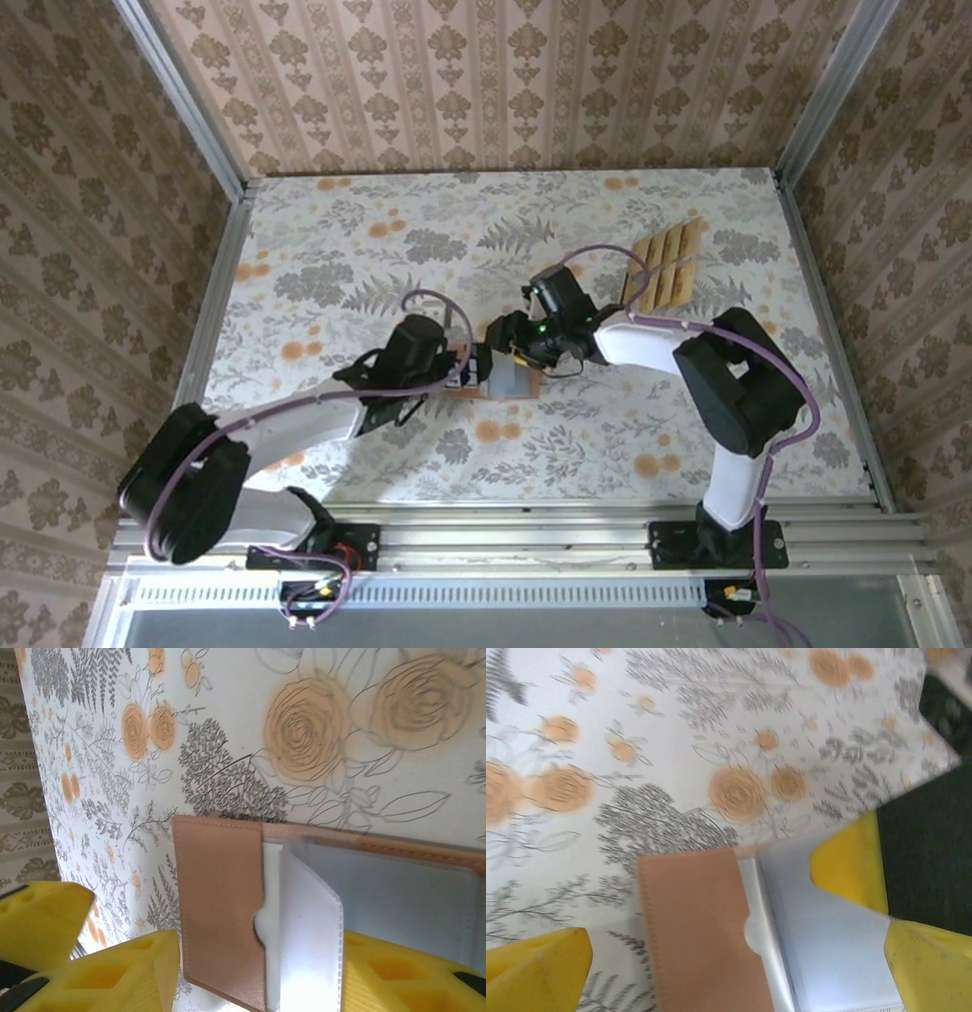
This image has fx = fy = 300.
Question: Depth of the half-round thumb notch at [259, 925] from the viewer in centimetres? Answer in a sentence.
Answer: It's roughly 14.4 centimeters from the lens.

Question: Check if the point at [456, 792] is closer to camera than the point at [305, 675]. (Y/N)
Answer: Y

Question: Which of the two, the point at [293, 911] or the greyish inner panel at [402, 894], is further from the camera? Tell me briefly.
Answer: Probably the point at [293, 911].

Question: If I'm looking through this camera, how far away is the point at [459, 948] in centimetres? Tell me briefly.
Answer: Somewhere near 9.1 centimeters.

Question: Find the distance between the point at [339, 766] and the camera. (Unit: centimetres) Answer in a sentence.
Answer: I'd say 10.8 centimeters.

